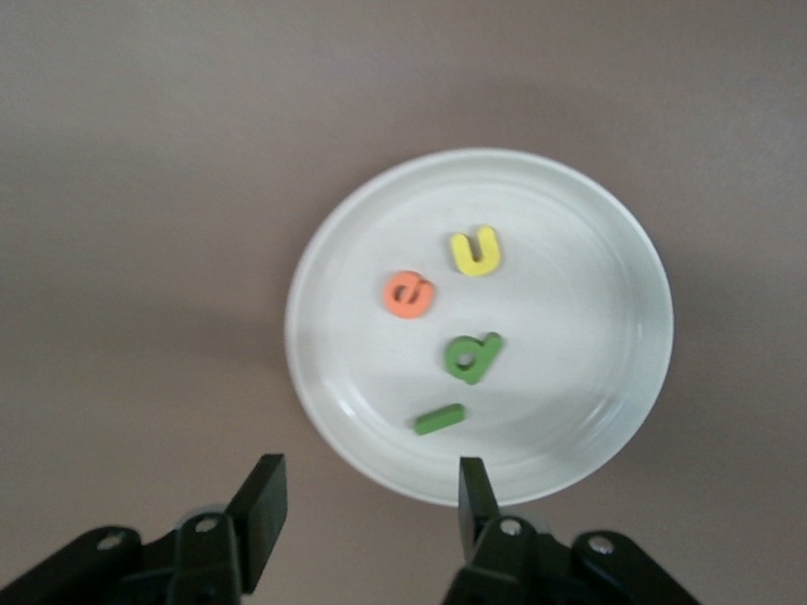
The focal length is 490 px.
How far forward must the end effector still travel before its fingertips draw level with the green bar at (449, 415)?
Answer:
0.121m or so.
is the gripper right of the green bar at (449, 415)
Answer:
No.
